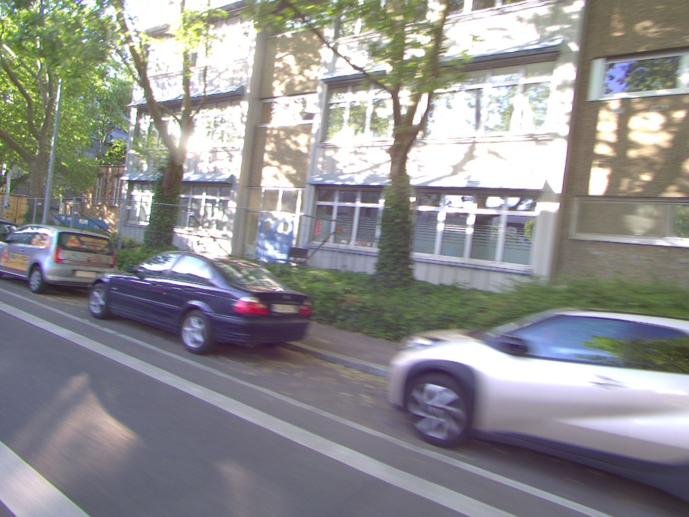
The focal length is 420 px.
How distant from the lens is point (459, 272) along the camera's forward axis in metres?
12.9

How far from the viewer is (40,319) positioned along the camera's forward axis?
704cm

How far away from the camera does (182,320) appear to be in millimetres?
6505

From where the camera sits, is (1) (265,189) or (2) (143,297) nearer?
(2) (143,297)

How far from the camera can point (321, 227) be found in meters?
16.6

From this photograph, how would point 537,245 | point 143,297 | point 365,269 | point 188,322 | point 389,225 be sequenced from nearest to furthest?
point 188,322, point 143,297, point 389,225, point 537,245, point 365,269

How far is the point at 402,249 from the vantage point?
10.2 m

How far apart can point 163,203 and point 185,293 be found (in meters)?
10.3

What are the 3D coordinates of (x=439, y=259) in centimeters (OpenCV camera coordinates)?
(301, 4, 1334)

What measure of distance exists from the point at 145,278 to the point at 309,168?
10.3m

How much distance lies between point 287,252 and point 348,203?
3700 mm

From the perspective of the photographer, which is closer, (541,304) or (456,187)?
(541,304)

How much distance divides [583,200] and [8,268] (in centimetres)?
1475

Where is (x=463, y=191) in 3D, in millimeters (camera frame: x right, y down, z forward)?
(3743, -2025, 13163)

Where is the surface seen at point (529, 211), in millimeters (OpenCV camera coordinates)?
(6589, -1612, 14810)

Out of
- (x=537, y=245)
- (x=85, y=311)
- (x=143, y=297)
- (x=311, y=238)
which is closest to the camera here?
(x=143, y=297)

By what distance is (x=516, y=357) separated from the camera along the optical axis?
3.72 meters

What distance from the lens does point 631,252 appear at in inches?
427

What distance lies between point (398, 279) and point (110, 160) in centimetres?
5399

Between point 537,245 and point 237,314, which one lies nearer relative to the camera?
point 237,314

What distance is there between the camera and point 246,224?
19197 millimetres

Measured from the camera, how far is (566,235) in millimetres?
11786

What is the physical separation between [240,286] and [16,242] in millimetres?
7452
